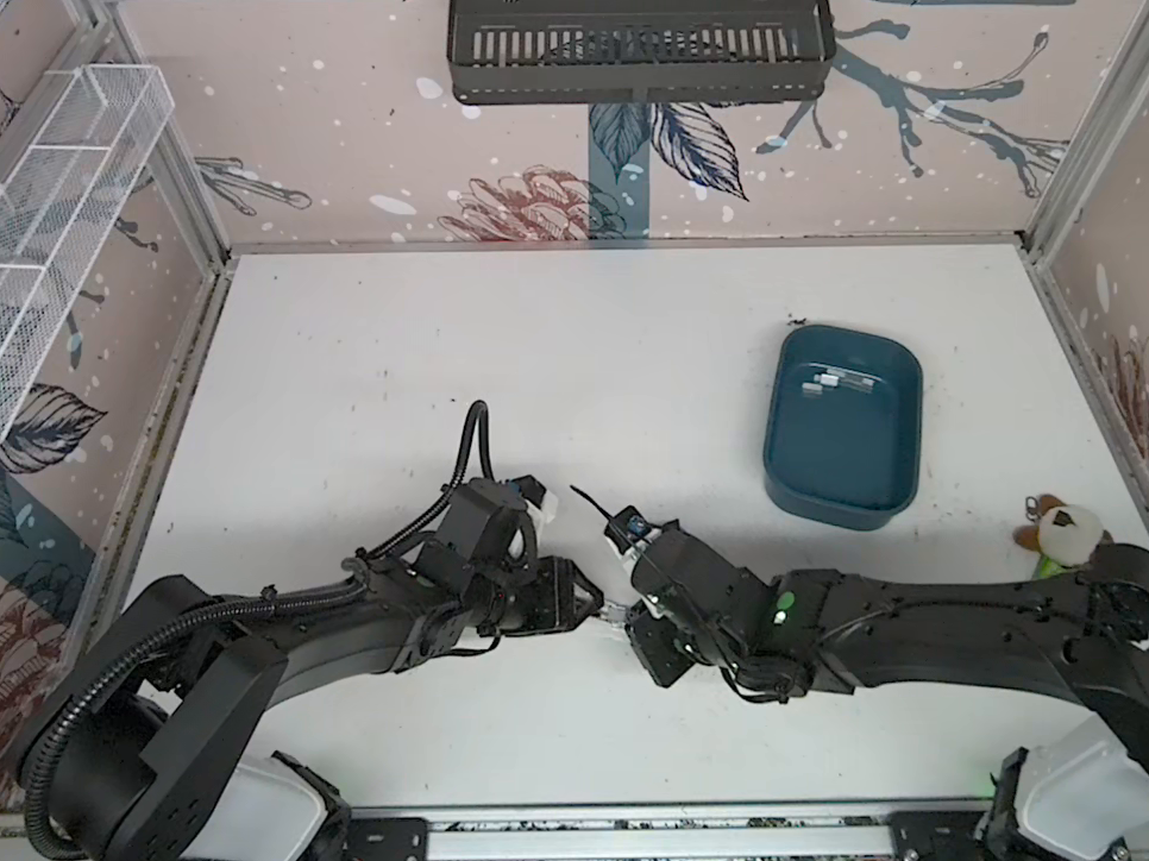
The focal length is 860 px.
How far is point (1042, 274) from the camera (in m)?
1.265
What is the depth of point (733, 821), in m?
0.782
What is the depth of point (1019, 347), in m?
1.114
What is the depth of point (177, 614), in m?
0.476
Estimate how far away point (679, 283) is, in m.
1.198
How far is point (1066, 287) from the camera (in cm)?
123.4
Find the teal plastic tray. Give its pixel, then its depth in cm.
(843, 413), 104.8 cm
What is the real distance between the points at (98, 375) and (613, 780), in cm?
72.5
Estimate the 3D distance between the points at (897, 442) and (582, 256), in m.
0.502
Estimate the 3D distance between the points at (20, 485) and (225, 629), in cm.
52.4
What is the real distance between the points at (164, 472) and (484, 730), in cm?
49.2
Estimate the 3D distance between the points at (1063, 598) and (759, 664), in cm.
22.2
